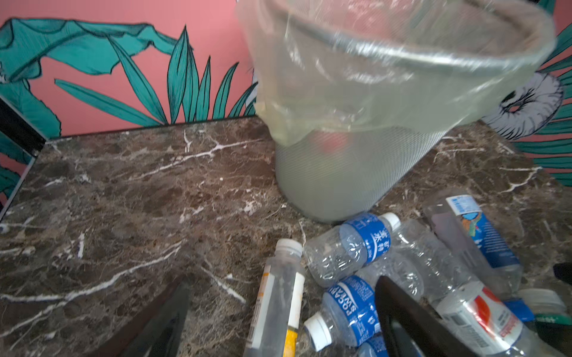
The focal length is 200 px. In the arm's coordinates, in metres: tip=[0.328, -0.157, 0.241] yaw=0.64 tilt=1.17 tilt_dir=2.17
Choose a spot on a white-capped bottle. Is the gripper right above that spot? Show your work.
White-capped bottle: at (356, 242)
Where the gripper would land: (266, 326)
Gap right in the image ~ 0.123 m
Gap up in the image ~ 0.089 m
Image right, in the arm's axes = (cos(yaw), sin(yaw)) = (cos(0.64), sin(0.64)) = (0.802, 0.597)
Image up, in the arm's axes = (-sin(yaw), cos(yaw)) = (-0.597, 0.802)
Move = gap right * image right + gap up * image up = 0.123 * (0.802, 0.597) + 0.089 * (-0.597, 0.802) = (0.046, 0.145) m
Target = tip + move = (0.328, -0.157) + (0.046, 0.145) = (0.374, -0.012) m
Distance to move = sqrt(0.046**2 + 0.145**2) = 0.152 m
Lined up (within 0.02 m)? 0.152 >= 0.02, so no
